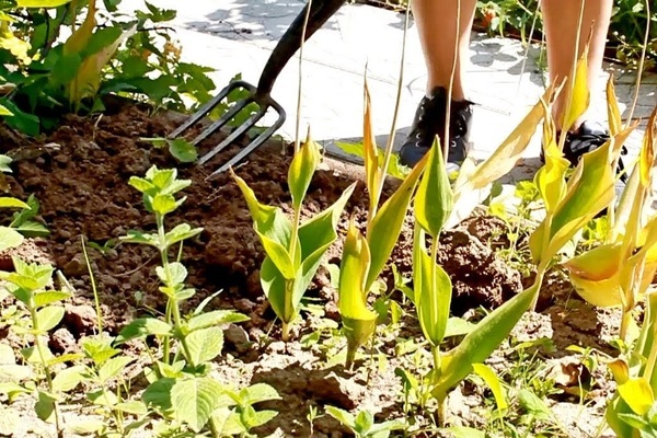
How far does the plant sprouting from soil near column 371, row 243 lie from the point of view of this shot?
(1) 3.0 metres (2) 1.8 metres (3) 8.3 metres (4) 5.0 metres
2
Give an estimate of the overall length of the mint-like plant near column 189, row 333. No need to be exact.
0.3 metres
how wide the black shoe near column 588, row 145 is? No need to be exact.
0.1 metres
The plant sprouting from soil near column 371, row 243 — real length?
(1) 0.6 metres (2) 0.3 metres
2
